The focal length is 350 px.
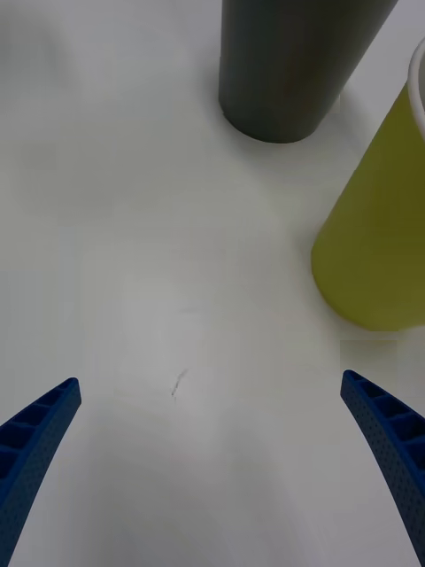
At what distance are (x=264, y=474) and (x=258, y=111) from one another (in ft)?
1.345

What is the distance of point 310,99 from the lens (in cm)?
40.8

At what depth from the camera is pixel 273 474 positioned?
324mm

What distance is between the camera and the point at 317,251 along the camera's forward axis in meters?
0.396

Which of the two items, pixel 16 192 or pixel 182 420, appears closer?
pixel 182 420

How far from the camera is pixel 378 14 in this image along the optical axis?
1.061 ft

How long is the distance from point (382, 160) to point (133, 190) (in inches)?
10.93

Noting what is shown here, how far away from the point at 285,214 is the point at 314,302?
0.117m

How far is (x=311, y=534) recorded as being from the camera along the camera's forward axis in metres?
0.311

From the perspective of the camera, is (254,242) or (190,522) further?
(254,242)

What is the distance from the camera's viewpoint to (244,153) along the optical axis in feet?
1.515

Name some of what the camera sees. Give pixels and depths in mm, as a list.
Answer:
- gray bin (296, 71): 369 mm
- green bin (377, 230): 268 mm

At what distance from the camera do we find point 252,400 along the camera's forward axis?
347mm

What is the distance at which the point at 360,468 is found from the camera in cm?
33.9

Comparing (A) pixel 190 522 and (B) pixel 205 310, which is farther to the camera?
(B) pixel 205 310

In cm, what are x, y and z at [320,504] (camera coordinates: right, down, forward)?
(10.4, 20.4, 32.1)

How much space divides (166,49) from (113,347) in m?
0.451

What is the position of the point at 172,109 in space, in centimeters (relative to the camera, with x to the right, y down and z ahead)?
(-5.0, -24.2, 47.4)
